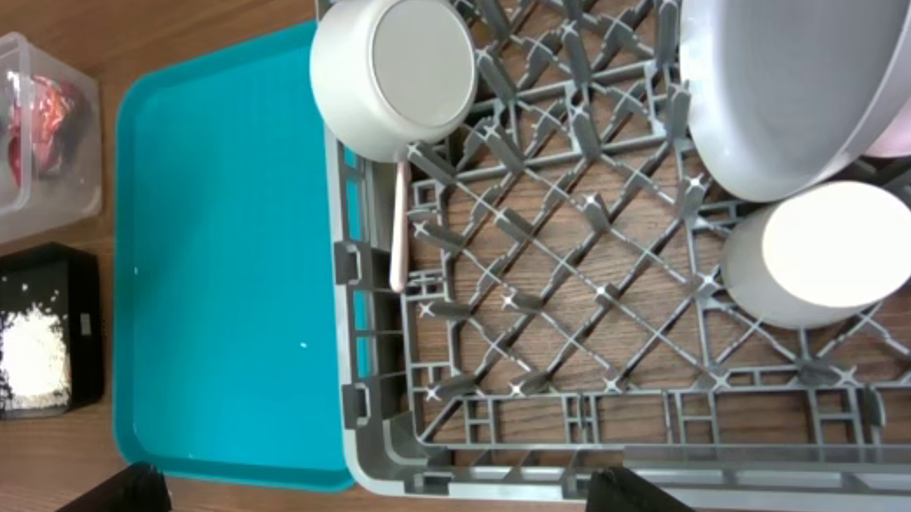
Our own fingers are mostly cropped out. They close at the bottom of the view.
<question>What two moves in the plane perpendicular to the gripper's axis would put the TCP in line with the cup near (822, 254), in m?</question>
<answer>To center the cup near (822, 254) on the tool axis, the gripper moves 0.199 m to the right and 0.020 m down.</answer>
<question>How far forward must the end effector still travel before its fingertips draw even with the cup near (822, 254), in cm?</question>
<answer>16.5 cm or so.</answer>
